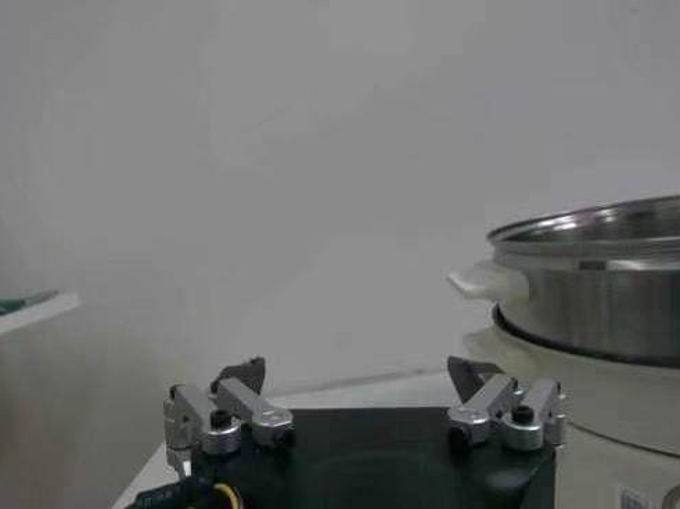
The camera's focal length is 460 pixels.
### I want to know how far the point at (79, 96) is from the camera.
approximately 66.2 cm

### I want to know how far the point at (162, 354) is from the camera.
approximately 69.8 cm

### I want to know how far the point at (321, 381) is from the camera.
approximately 69.3 cm

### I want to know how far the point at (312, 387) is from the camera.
approximately 69.4 cm

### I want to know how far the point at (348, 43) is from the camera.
approximately 64.0 cm

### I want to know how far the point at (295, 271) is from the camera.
approximately 67.7 cm

